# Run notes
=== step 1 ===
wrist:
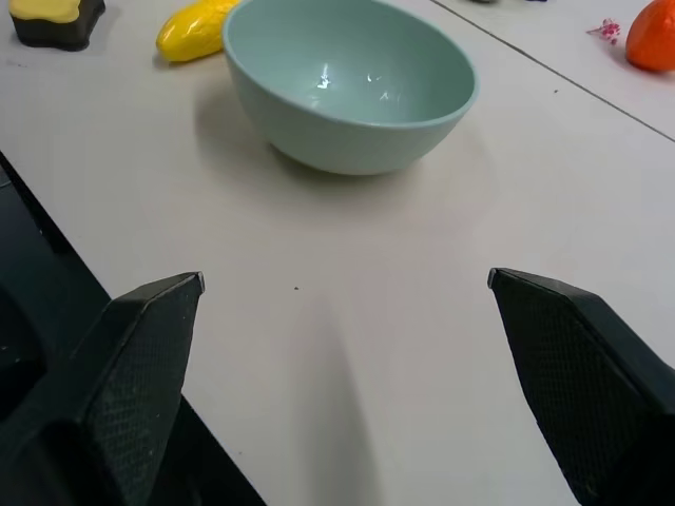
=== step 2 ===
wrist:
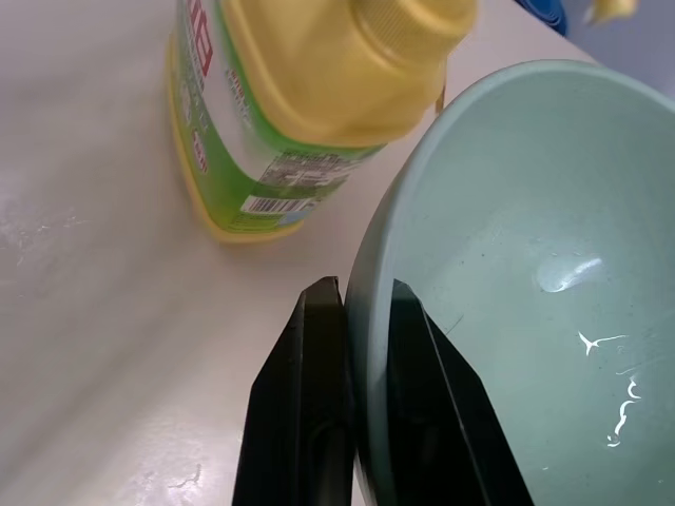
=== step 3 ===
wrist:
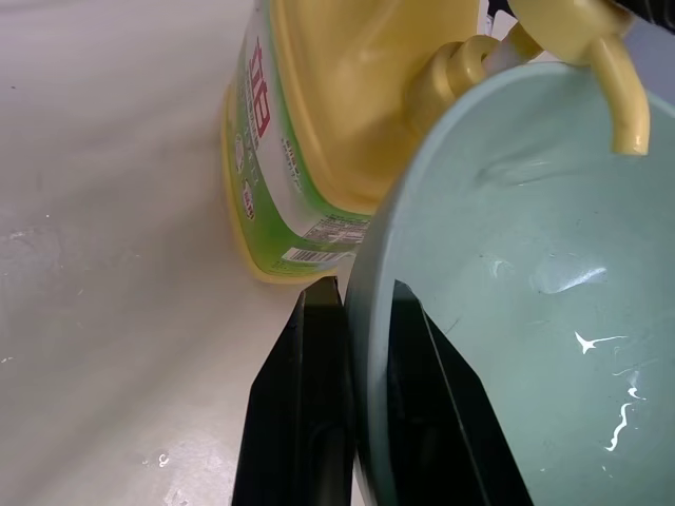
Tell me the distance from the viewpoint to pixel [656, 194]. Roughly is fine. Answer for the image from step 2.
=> 13cm
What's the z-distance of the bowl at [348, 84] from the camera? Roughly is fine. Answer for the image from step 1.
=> 27cm
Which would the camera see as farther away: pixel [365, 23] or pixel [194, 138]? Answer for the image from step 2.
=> pixel [194, 138]
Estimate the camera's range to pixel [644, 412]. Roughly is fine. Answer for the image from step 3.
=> 14cm
